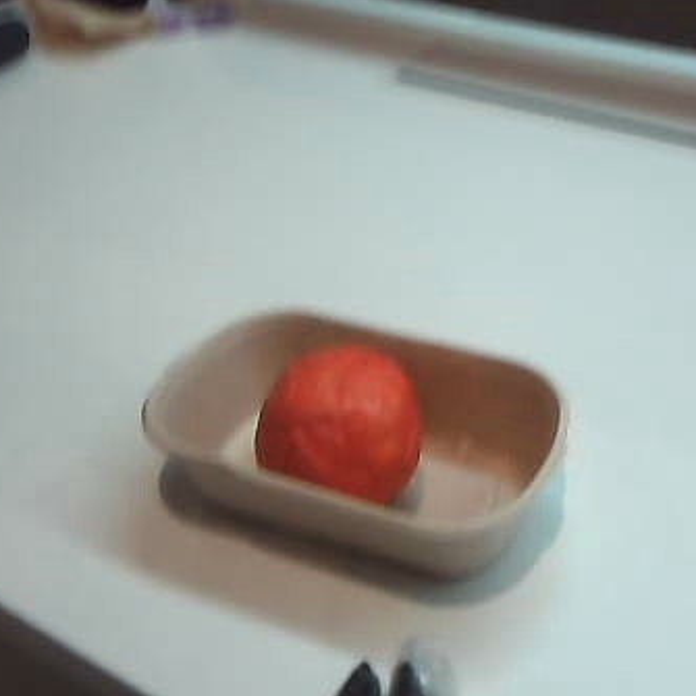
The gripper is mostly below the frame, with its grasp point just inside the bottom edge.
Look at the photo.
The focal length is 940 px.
Operator: Lateral shift needed to align the end effector with the orange? (Unit: inches) Just the number. Count right as positive.
Robot: -2.1
Operator: If the hand keeps moving straight where it points, how far until the fingertips are level with the orange? (Unit: inches) Just the number.
Robot: 9.7
